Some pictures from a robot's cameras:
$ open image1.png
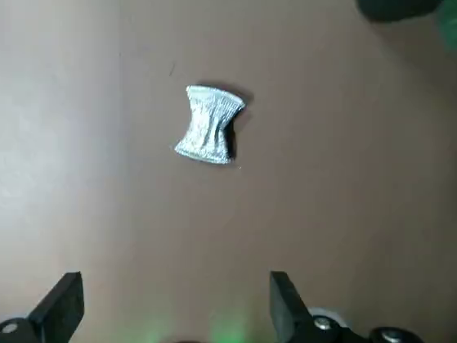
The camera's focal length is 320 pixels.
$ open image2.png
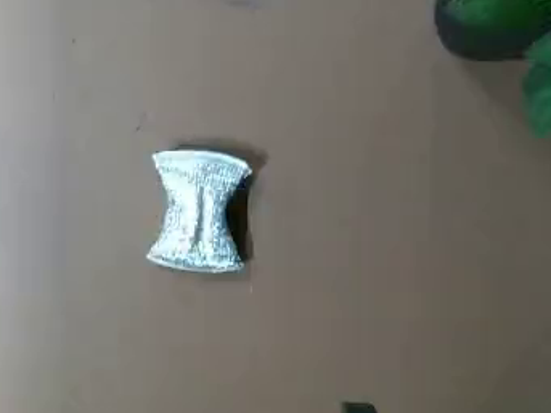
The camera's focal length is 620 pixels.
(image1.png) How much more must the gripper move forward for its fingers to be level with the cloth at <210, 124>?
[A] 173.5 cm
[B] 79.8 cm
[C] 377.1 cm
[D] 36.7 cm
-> [D] 36.7 cm
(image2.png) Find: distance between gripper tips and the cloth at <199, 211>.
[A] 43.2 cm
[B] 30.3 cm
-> [A] 43.2 cm
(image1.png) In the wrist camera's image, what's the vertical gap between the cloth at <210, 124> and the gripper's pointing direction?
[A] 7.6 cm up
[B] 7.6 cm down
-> [A] 7.6 cm up
